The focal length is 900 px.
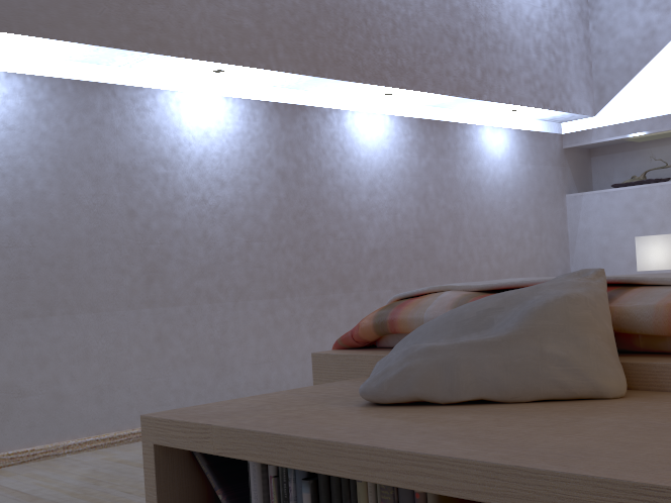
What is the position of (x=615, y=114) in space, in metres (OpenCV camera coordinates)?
(1.56, -0.76, 5.02)

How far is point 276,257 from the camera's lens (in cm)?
376

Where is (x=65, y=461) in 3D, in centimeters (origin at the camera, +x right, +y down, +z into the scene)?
(-90, 70, 295)

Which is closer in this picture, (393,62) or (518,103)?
(393,62)

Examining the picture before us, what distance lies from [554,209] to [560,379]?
12.2 feet

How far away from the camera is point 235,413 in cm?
170

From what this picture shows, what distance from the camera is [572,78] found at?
16.3ft

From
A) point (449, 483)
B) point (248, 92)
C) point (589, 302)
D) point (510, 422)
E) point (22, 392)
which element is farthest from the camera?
point (248, 92)

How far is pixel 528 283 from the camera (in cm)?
214

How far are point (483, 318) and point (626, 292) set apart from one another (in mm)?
334

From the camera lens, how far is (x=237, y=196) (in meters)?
3.64

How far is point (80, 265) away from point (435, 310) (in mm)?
1510

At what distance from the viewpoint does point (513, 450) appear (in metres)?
1.19

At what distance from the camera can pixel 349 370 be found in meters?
2.25

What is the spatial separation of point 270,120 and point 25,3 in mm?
1191

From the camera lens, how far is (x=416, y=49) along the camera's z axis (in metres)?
4.11

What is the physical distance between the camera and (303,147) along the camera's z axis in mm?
3900

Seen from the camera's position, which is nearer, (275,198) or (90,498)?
(90,498)

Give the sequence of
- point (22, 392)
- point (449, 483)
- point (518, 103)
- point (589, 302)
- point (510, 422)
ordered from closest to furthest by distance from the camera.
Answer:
point (449, 483), point (510, 422), point (589, 302), point (22, 392), point (518, 103)

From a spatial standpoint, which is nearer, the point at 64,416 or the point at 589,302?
the point at 589,302

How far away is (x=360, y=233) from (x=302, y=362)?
67 cm

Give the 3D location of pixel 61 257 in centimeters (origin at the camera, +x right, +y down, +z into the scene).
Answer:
(-95, 2, 311)

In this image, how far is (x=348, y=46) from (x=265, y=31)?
0.44 m
